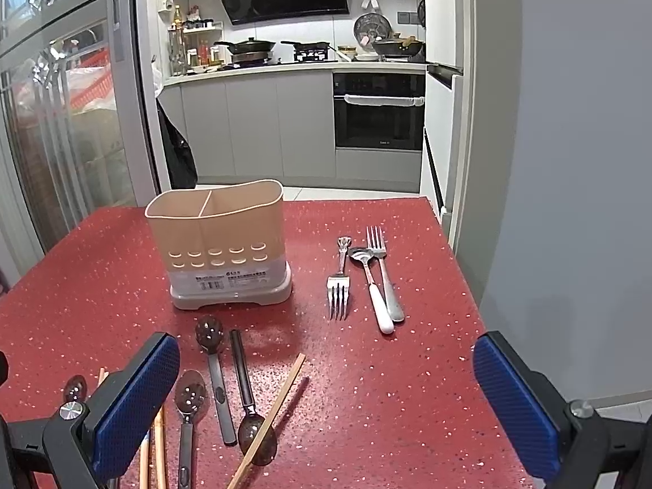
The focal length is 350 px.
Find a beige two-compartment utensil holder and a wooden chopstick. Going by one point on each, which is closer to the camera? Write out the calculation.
Beige two-compartment utensil holder: at (219, 239), depth ≈ 36.7 cm
Wooden chopstick: at (162, 487), depth ≈ 20.5 cm
Comparison: 20.5 < 36.7
Closer: wooden chopstick
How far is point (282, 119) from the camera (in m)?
2.036
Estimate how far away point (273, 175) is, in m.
2.240
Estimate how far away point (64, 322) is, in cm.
38.0
